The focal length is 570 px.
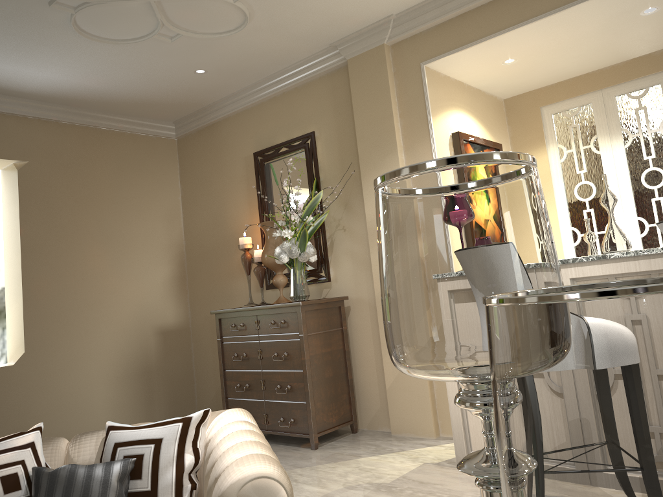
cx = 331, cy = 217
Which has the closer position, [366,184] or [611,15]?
[611,15]

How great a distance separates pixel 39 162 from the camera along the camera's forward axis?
12.9ft

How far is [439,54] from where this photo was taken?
10.5 feet

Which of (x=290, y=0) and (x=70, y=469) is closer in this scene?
(x=70, y=469)

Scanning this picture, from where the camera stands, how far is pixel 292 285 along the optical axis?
336 cm

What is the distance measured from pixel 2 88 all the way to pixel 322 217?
88.4 inches

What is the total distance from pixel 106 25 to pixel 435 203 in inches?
113

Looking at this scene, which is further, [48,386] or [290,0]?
[48,386]

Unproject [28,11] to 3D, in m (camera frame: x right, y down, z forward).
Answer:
(-1.50, -1.02, 2.84)

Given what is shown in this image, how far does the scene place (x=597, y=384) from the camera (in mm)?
475

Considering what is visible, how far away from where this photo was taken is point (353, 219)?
357cm

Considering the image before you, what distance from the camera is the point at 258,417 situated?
136 inches

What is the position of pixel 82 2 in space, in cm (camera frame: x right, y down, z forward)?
(-122, -105, 281)

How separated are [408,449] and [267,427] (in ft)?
2.95

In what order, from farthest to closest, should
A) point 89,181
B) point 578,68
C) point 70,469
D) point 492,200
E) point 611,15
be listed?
point 89,181
point 578,68
point 611,15
point 70,469
point 492,200

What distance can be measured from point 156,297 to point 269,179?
1327 millimetres

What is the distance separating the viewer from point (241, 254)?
4256 mm

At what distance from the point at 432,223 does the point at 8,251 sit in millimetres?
3926

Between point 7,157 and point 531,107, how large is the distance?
140 inches

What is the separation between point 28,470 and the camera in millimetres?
1270

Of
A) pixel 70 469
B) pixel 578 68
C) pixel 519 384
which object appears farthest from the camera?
pixel 578 68

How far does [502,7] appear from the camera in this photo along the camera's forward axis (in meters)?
2.97

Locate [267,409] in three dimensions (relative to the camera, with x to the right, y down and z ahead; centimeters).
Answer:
(-38, 114, 340)
